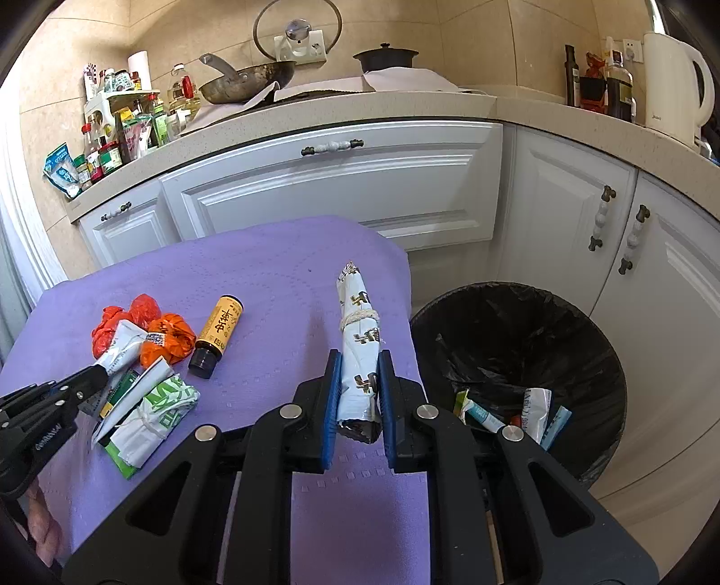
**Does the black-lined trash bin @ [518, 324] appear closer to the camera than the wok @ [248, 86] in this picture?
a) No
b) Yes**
b)

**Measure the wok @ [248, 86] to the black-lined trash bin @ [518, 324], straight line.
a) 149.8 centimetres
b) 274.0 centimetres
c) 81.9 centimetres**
c)

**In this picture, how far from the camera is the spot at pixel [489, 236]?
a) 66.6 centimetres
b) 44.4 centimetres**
a)

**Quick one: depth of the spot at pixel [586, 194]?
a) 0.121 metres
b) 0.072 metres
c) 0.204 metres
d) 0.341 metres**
d)

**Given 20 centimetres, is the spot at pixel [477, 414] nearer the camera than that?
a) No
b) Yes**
a)

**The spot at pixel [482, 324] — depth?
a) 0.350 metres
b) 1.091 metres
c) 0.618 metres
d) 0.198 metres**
a)

